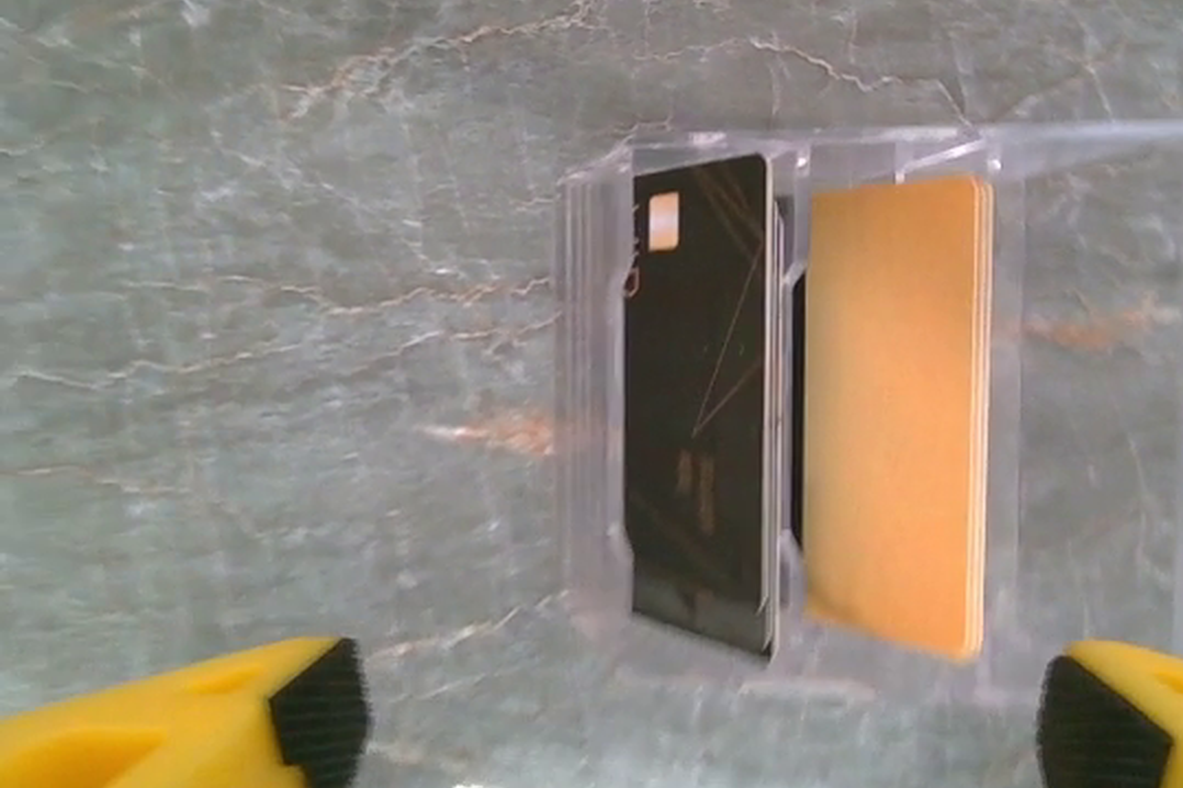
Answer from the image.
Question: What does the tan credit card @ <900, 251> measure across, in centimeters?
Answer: The tan credit card @ <900, 251>: about 3.5 centimeters.

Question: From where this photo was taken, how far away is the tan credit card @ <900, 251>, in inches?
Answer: 6.3 inches, roughly.

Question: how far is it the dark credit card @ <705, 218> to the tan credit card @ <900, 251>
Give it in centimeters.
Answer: Just about 3.8 centimeters.

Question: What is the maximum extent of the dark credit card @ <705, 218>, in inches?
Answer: Somewhere around 3.7 inches.

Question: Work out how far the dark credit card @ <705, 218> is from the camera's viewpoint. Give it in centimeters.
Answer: I'd say 17.0 centimeters.

